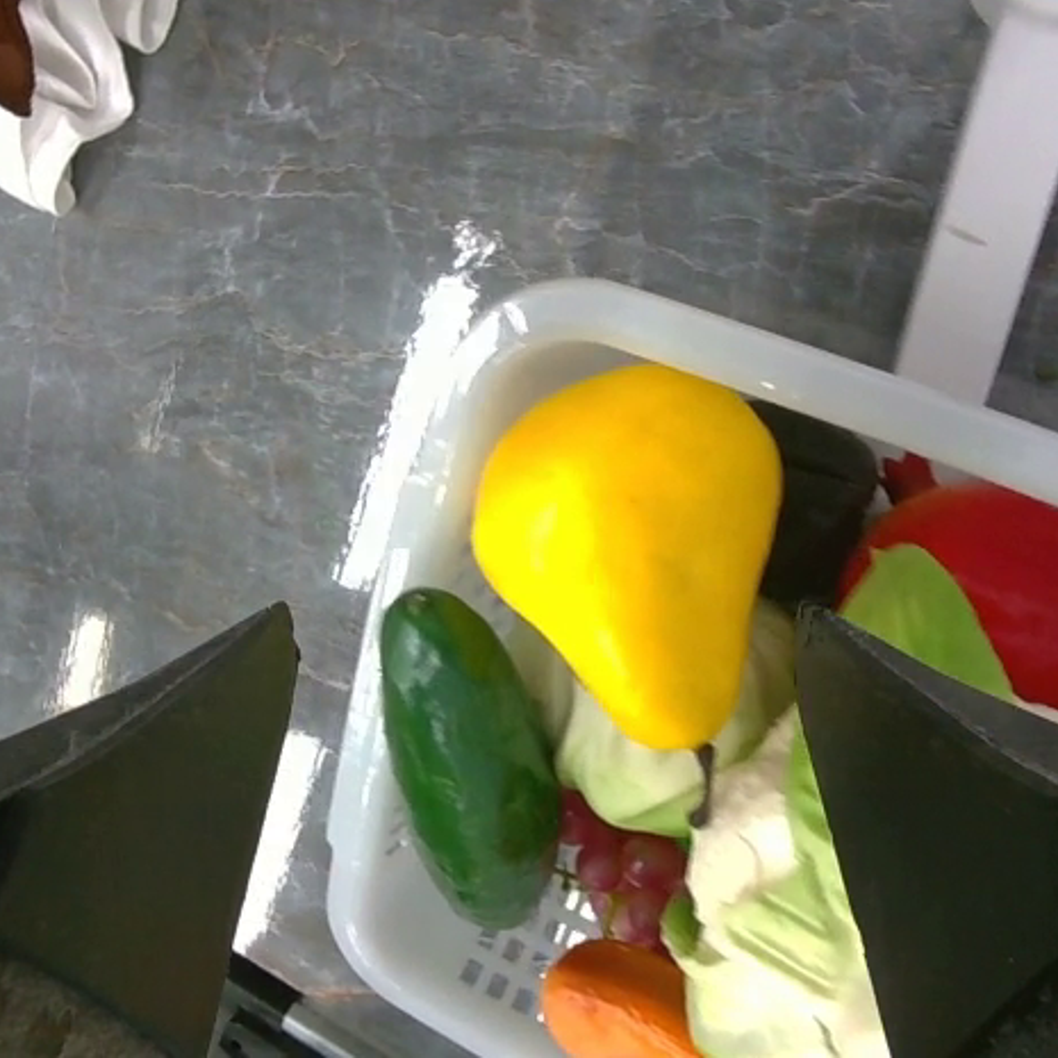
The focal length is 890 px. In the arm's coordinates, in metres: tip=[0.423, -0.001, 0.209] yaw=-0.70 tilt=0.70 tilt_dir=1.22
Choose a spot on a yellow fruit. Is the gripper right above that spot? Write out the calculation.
Yellow fruit: at (631, 490)
Spot straight below the gripper: (603, 565)
Error right in the image: about 0.005 m
Error up in the image: about 0.016 m
Image right, in the arm's axes = (cos(yaw), sin(yaw)) = (cos(-0.70), sin(-0.70)) = (0.765, -0.644)
Image up, in the arm's axes = (-sin(yaw), cos(yaw)) = (0.644, 0.765)
Move = error right * image right + error up * image up = 0.005 * (0.765, -0.644) + 0.016 * (0.644, 0.765) = (0.014, 0.009) m
New position = tip + move = (0.423, -0.001) + (0.014, 0.009) = (0.437, 0.008) m
Distance to move = sqrt(0.014^2 + 0.009^2) = 0.017 m
Lined up (within 0.02 m)? 0.017 < 0.02, so yes
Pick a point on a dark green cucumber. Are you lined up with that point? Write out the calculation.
Dark green cucumber: at (463, 726)
Spot straight below the gripper: (603, 565)
Error right in the image: about -0.039 m
Error up in the image: about -0.048 m
Image right, in the arm's axes = (cos(yaw), sin(yaw)) = (cos(-0.70), sin(-0.70)) = (0.765, -0.644)
Image up, in the arm's axes = (-sin(yaw), cos(yaw)) = (0.644, 0.765)
Move = error right * image right + error up * image up = -0.039 * (0.765, -0.644) + (-0.048) * (0.644, 0.765) = (-0.061, -0.012) m
New position = tip + move = (0.423, -0.001) + (-0.061, -0.012) = (0.362, -0.013) m
Distance to move = sqrt((-0.061)^2 + (-0.012)^2) = 0.062 m
Lined up (within 0.02 m)? 0.062 >= 0.02, so no
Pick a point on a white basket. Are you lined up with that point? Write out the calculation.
White basket: at (463, 979)
Spot straight below the gripper: (603, 565)
Error right in the image: about -0.066 m
Error up in the image: about -0.177 m
Image right, in the arm's axes = (cos(yaw), sin(yaw)) = (cos(-0.70), sin(-0.70)) = (0.765, -0.644)
Image up, in the arm's axes = (-sin(yaw), cos(yaw)) = (0.644, 0.765)
Move = error right * image right + error up * image up = -0.066 * (0.765, -0.644) + (-0.177) * (0.644, 0.765) = (-0.164, -0.093) m
New position = tip + move = (0.423, -0.001) + (-0.164, -0.093) = (0.259, -0.094) m
Distance to move = sqrt((-0.164)^2 + (-0.093)^2) = 0.189 m
Lined up (within 0.02 m)? 0.189 >= 0.02, so no
